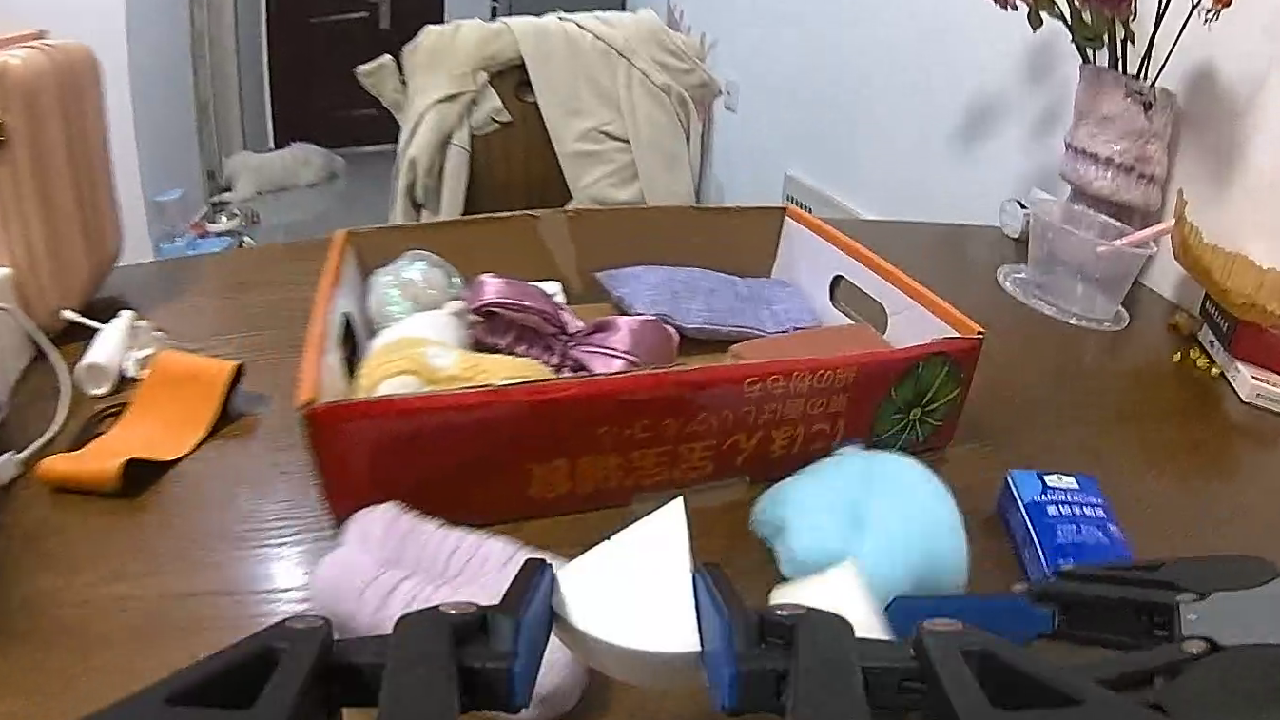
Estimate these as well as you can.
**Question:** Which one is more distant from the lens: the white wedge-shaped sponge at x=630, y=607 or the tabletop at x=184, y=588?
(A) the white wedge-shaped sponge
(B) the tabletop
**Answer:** B

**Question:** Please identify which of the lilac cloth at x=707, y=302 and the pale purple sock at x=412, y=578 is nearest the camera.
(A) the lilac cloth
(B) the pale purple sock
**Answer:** B

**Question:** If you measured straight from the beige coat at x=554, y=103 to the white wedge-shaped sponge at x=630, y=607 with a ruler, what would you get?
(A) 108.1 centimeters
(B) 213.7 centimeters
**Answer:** A

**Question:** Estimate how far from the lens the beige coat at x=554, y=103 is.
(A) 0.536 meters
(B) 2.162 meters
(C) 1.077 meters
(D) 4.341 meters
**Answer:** C

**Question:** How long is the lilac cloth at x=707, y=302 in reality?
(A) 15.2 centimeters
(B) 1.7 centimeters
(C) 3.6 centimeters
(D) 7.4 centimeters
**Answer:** A

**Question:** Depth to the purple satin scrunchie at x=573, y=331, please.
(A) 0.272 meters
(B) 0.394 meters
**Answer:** B

